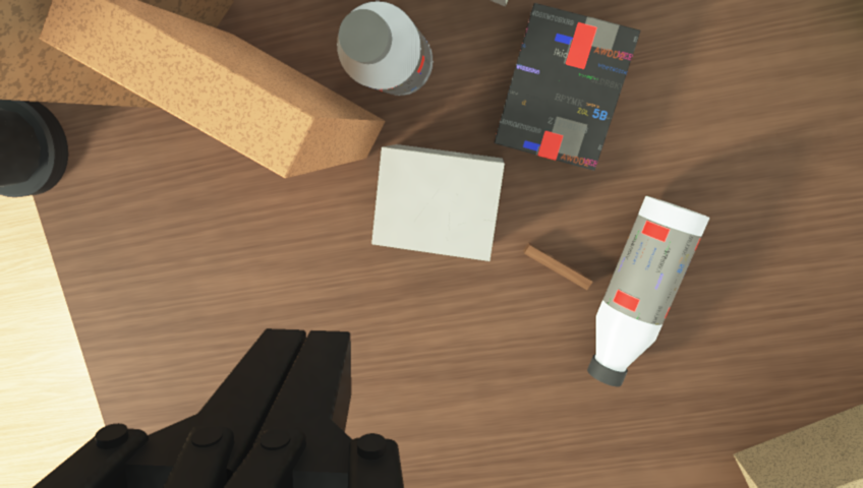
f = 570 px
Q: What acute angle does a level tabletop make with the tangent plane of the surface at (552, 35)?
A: ~0°
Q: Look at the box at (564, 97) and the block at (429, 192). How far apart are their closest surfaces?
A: ~1.1 cm
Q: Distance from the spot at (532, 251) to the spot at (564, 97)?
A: ~12.7 cm
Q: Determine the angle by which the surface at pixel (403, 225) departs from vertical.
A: ~90°
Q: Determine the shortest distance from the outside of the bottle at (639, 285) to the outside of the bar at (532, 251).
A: ~1.3 cm
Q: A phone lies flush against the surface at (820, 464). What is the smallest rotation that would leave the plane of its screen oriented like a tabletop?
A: ~90°
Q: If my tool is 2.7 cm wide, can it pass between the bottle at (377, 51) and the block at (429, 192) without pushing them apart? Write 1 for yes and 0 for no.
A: 1
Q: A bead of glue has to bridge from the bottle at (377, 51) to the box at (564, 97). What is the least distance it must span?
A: ~6.5 cm
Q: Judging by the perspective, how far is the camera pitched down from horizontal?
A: ~77°
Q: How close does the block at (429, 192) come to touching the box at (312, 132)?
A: ~1.7 cm
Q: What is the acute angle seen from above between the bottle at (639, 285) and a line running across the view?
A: ~72°
